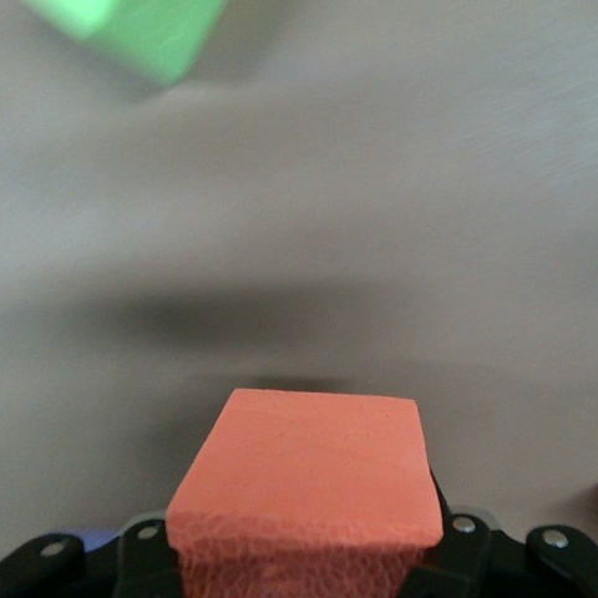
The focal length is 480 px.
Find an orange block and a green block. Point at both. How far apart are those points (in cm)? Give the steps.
Orange block: at (307, 497), depth ~ 10.6 cm
Green block: at (155, 36), depth ~ 17.8 cm
Gap across the image ~ 15.6 cm
Depth gap = 17.8 - 10.6 = 7.2 cm
Total distance = sqrt(gap across the image**2 + depth gap**2) = sqrt(15.6**2 + 7.2**2) = 17.2 cm
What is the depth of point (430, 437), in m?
0.227
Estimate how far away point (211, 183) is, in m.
0.218
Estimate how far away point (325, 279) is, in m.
0.220
